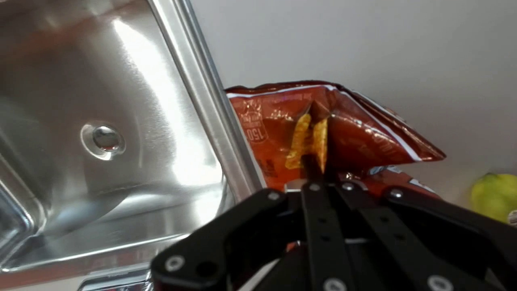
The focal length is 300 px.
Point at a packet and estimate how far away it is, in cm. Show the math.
Position in the image: (304, 117)
Edges: (330, 83), (342, 171)
Apparent size = sqrt((342 - 330)**2 + (171 - 83)**2) = 89 px
True size ~ 4.6 cm
Depth = focal length * true size / apparent size = 300 * 4.6 / 89 = 15.5 cm
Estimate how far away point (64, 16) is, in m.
0.338
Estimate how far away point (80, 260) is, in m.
0.411
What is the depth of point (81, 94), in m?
0.386
